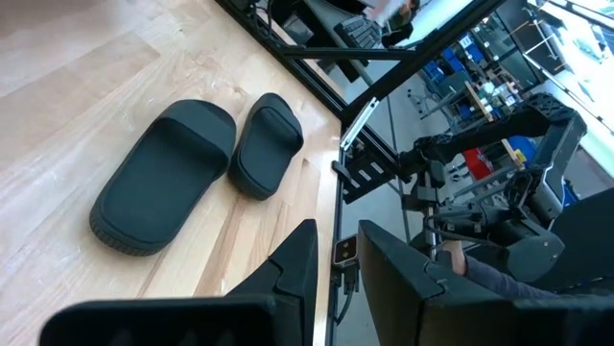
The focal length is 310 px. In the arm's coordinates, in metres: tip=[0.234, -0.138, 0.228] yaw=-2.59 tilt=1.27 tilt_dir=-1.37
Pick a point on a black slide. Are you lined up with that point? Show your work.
Black slide: at (177, 159)
Going straight down, the gripper lands: below the picture
Offset right in the picture ≈ -0.005 m
Offset up in the picture ≈ 0.185 m
Picture right, in the arm's axes = (cos(yaw), sin(yaw)) = (cos(-2.59), sin(-2.59)) = (-0.852, -0.524)
Picture up, in the arm's axes = (-sin(yaw), cos(yaw)) = (0.524, -0.852)
Move = offset right * picture right + offset up * picture up = -0.005 * (-0.852, -0.524) + 0.185 * (0.524, -0.852) = (0.101, -0.155) m
Target = tip + move = (0.234, -0.138) + (0.101, -0.155) = (0.335, -0.293) m
Length of the move = sqrt(0.101^2 + (-0.155)^2) = 0.185 m
Lined up (within 0.02 m)? 0.185 >= 0.02, so no
